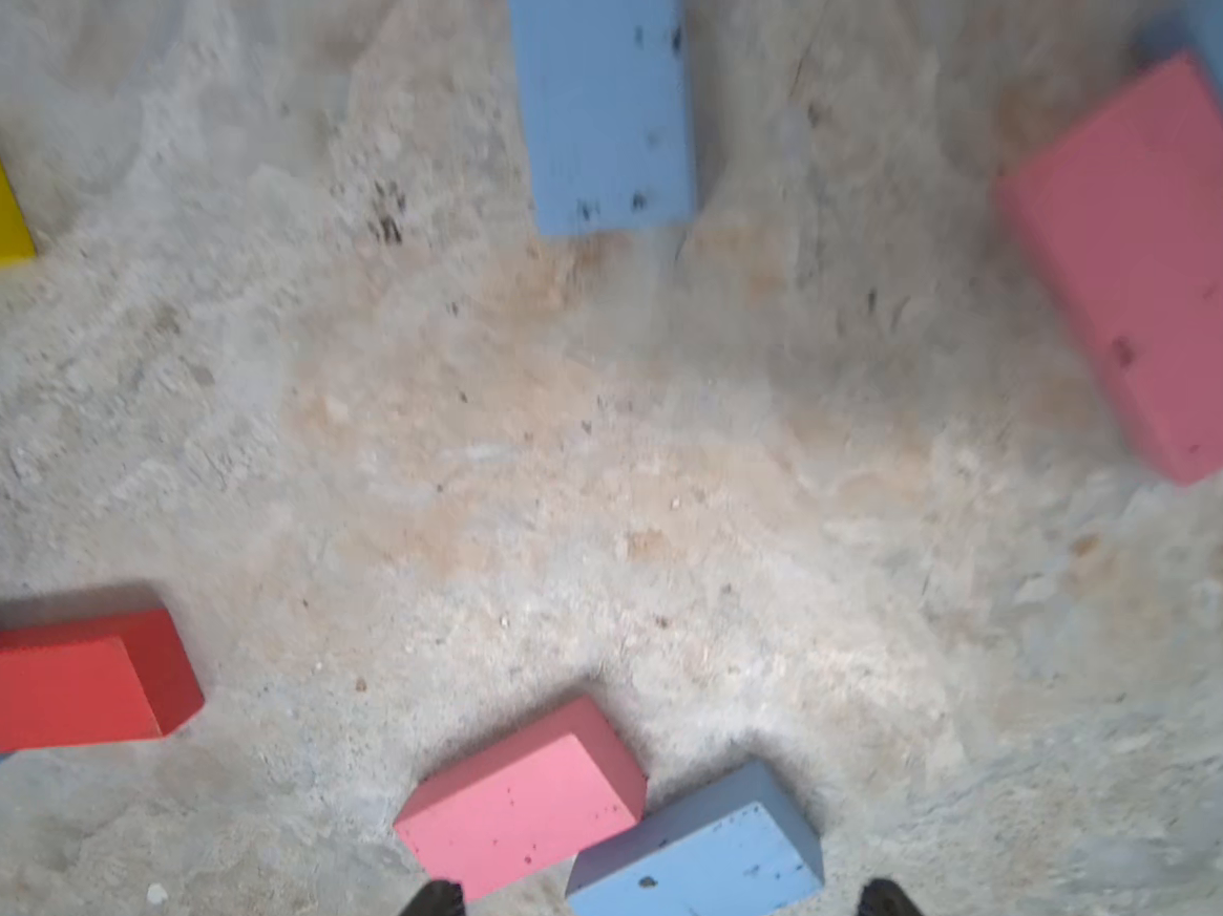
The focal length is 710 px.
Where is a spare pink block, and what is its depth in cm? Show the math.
Position in the image: (523, 797)
Edge pixels: (417, 861), (628, 748)
Size in the image = sqrt((628 - 417)^2 + (861 - 748)^2) = 239 px
Real size ≈ 6.5 cm
Depth = focal length * real size / size in the image = 710 * 6.5 / 239 = 19.3 cm
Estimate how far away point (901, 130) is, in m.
0.131
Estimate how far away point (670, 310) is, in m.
0.147
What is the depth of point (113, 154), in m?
0.156
